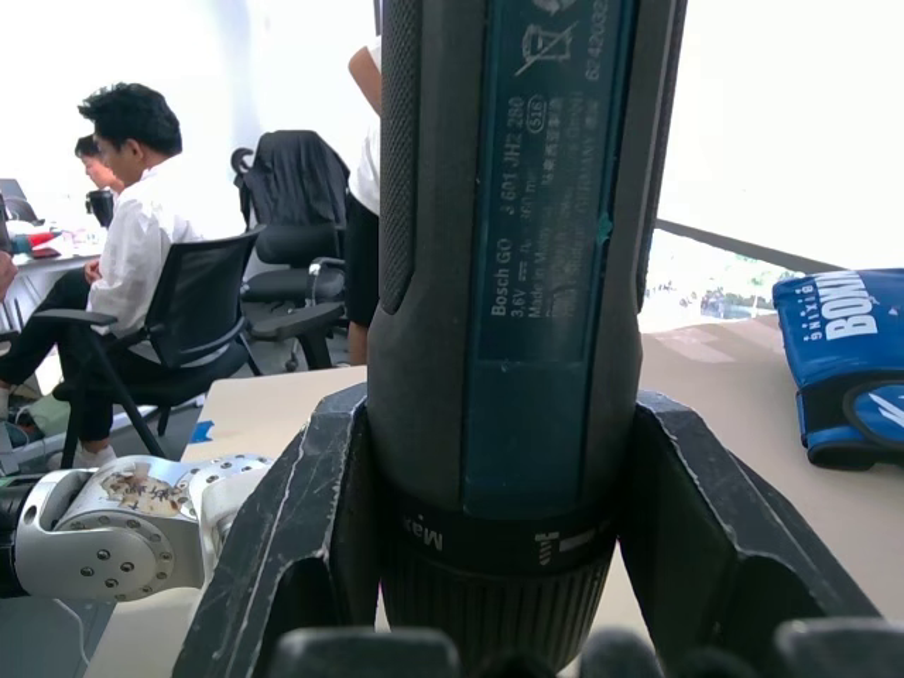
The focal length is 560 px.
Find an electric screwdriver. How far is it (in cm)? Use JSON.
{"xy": [528, 106], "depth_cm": 5.7}
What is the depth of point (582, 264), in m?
0.062
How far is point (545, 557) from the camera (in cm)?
7.2
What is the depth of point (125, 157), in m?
1.470
